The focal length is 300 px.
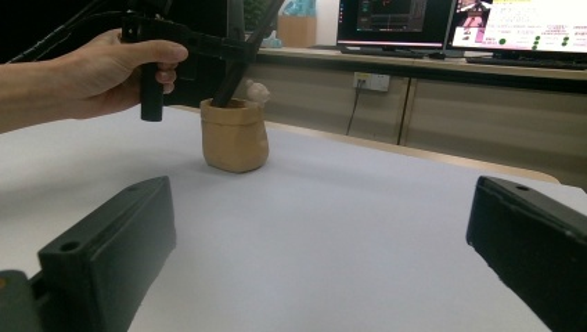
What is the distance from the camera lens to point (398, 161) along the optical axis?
0.412 m

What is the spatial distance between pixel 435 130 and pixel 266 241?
4.433 ft

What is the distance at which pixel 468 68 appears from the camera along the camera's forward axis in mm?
1179

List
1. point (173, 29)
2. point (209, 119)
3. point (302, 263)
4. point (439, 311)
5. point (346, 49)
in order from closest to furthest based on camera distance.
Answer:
point (439, 311) → point (302, 263) → point (173, 29) → point (209, 119) → point (346, 49)

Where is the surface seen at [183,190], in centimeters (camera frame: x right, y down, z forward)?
(-11.5, 2.5, 31.8)

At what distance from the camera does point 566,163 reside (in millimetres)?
1197

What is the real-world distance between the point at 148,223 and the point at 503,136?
4.987 ft

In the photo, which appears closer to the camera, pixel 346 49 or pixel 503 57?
pixel 503 57

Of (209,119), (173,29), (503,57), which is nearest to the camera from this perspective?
(173,29)

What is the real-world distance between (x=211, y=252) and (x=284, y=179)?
141 millimetres

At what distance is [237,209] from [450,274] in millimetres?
186

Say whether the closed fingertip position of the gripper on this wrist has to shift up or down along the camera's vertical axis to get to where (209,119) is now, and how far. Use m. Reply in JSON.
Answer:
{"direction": "up", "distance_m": 0.063}

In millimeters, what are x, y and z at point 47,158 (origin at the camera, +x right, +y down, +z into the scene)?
(-311, -11, 379)

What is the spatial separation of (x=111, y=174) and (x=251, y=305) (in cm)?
25.2

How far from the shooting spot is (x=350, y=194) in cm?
32.2

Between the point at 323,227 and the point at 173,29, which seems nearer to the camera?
the point at 323,227

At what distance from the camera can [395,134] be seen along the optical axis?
4.799 ft

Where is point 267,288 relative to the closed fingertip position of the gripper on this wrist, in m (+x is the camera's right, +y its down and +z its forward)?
(-0.025, 0.074, 0.089)

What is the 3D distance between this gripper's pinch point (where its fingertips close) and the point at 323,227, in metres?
0.162

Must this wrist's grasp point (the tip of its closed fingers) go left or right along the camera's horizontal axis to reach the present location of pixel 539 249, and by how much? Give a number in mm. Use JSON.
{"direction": "right", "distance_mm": 51}

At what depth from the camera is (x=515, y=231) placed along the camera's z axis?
0.079 metres

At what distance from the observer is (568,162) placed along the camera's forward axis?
1.193m

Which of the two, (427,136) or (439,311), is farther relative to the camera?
(427,136)

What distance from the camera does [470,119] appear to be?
4.280 ft

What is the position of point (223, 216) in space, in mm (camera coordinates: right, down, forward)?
(-63, 46, 276)

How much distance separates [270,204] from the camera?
29.9 cm

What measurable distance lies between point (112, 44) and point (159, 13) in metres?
0.057
